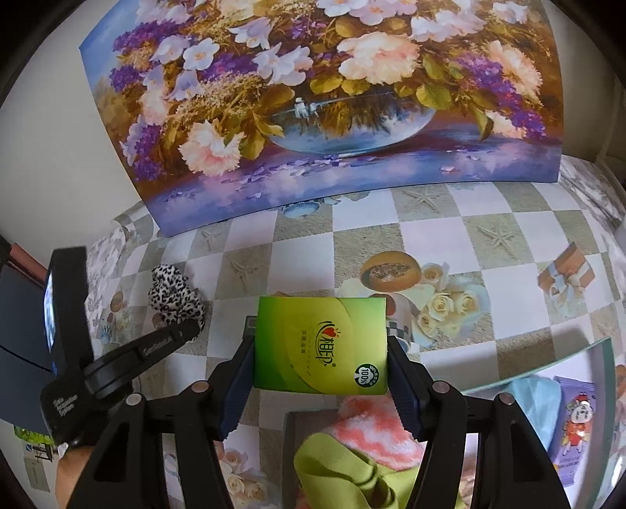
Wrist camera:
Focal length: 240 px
So how far is the surface at <279, 246> from the surface at <355, 298>? Reply in plain English. They're about 158 mm apart.
which one closer to camera, the surface at <279, 246> or the surface at <324, 325>? Reply in plain English. The nearer one is the surface at <324, 325>.
Estimate the extra distance from the camera to the surface at <146, 278> compared with the surface at <256, 161>. Reply in plain English. That's about 72 mm.
Using depth, how far is the surface at <256, 161> from the surface at <324, 325>? Reply in plain English. Straight line: 210 mm.
Tell me how far into the scene the surface at <355, 298> sits, measured from the camera. Reply in plain English. Depth: 112 mm.
Taking depth into account, what's the distance between the surface at <146, 278> and the surface at <429, 195>? Reply in plain English. 407 mm
Depth-wise, which is further back, the surface at <373, 349> or the surface at <429, 195>? Reply in plain English. That would be the surface at <429, 195>.
